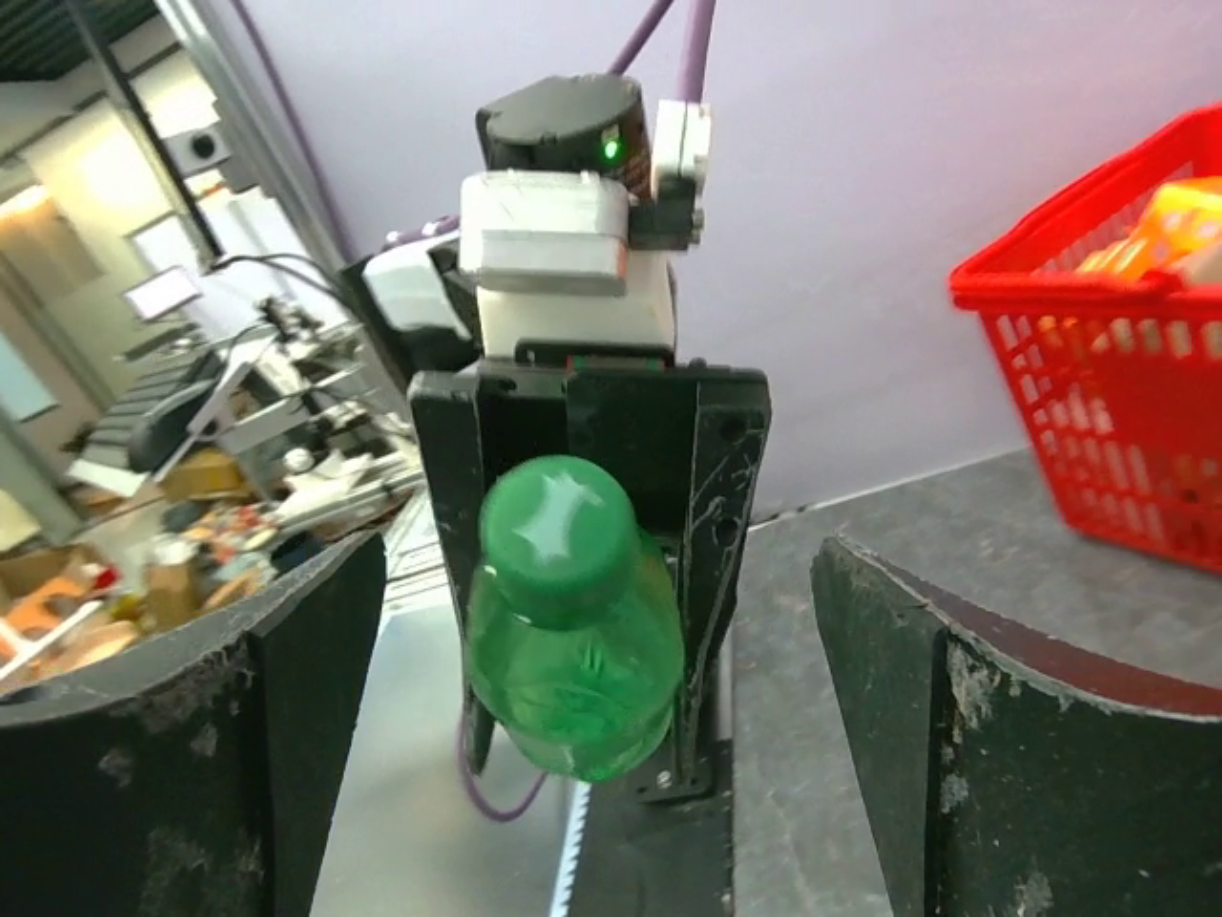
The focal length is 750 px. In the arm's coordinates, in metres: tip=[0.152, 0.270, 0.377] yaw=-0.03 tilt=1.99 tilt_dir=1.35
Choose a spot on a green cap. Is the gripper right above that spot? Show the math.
Green cap: at (558, 520)
Going straight down, the gripper lands at: (597, 549)
Offset right in the image ≈ -0.004 m
Offset up in the image ≈ -0.001 m
Image right, in the arm's axes = (cos(yaw), sin(yaw)) = (cos(-0.03), sin(-0.03)) = (1.000, -0.030)
Image up, in the arm's axes = (-sin(yaw), cos(yaw)) = (0.030, 1.000)
Move = offset right × image right + offset up × image up = -0.004 × (1.000, -0.030) + (-0.001) × (0.030, 1.000) = (-0.004, -0.001) m
New position = tip + move = (0.152, 0.270) + (-0.004, -0.001) = (0.148, 0.269) m
Length of the move = √((-0.004)² + (-0.001)²) = 0.004 m
Lined up (within 0.02 m)? 0.004 < 0.02, so yes
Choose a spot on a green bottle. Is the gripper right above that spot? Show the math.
Green bottle: at (575, 635)
Going straight down, the gripper lands at: (597, 549)
Offset right in the image ≈ -0.012 m
Offset up in the image ≈ 0.000 m
Image right, in the arm's axes = (cos(yaw), sin(yaw)) = (cos(-0.03), sin(-0.03)) = (1.000, -0.030)
Image up, in the arm's axes = (-sin(yaw), cos(yaw)) = (0.030, 1.000)
Move = offset right × image right + offset up × image up = -0.012 × (1.000, -0.030) + 0.000 × (0.030, 1.000) = (-0.012, 0.000) m
New position = tip + move = (0.152, 0.270) + (-0.012, 0.000) = (0.140, 0.270) m
Length of the move = √((-0.012)² + 0.000²) = 0.012 m
Lined up (within 0.02 m)? 0.012 < 0.02, so yes
